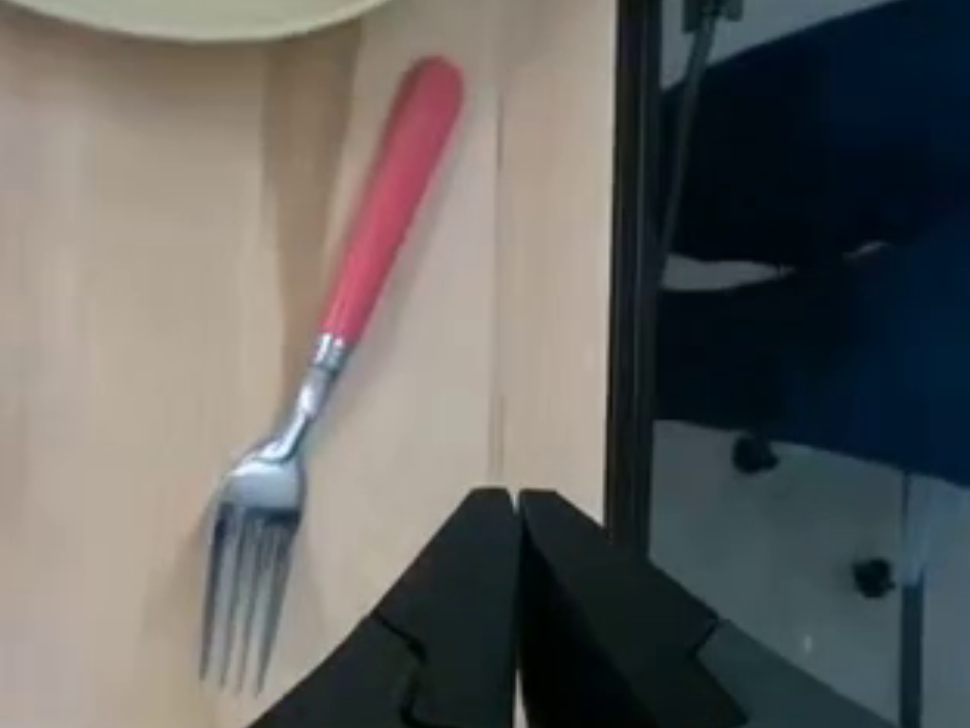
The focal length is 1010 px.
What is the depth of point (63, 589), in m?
0.260
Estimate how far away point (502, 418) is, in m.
0.334
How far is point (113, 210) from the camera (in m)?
0.266
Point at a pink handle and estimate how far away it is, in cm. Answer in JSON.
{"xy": [427, 94], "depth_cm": 31.0}
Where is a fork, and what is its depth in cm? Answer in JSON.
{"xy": [256, 502], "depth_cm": 28.7}
